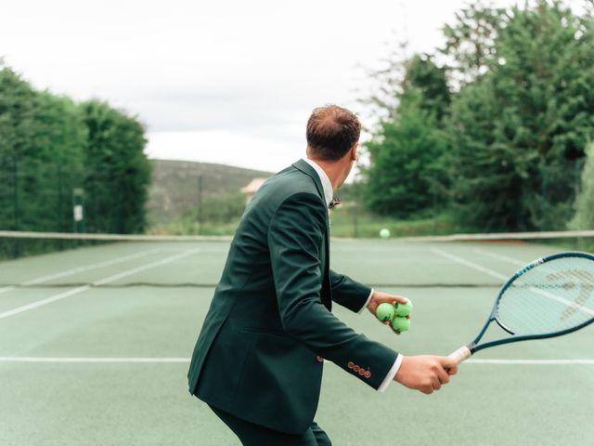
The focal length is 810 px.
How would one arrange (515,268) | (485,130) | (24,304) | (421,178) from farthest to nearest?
(421,178), (485,130), (515,268), (24,304)

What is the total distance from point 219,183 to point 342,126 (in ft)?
147

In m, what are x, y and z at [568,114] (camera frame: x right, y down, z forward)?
(8.10, -3.22, 24.25)

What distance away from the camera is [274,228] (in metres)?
2.32

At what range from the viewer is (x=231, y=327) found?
246cm

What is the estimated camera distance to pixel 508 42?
83.5ft

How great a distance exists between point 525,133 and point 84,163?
12.6m

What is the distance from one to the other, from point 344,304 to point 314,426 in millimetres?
536

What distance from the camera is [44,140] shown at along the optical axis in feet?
60.4

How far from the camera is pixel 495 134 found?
2409 cm

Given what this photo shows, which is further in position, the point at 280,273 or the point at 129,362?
the point at 129,362

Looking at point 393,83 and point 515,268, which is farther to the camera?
point 393,83

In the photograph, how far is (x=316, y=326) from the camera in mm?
2279

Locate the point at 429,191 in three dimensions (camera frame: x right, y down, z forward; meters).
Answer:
(4.81, -1.13, 29.56)

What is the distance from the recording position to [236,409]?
247 centimetres

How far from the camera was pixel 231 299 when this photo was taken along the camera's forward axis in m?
2.46

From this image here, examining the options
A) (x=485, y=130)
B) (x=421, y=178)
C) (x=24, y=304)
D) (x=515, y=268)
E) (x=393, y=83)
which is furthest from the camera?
(x=393, y=83)

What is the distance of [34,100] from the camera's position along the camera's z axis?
701 inches

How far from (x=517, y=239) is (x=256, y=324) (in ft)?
81.4

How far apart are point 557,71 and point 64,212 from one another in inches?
580

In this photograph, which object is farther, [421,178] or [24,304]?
[421,178]

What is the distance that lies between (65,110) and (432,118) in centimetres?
1952

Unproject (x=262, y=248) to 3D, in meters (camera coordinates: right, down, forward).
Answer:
(-0.10, 0.08, 2.40)
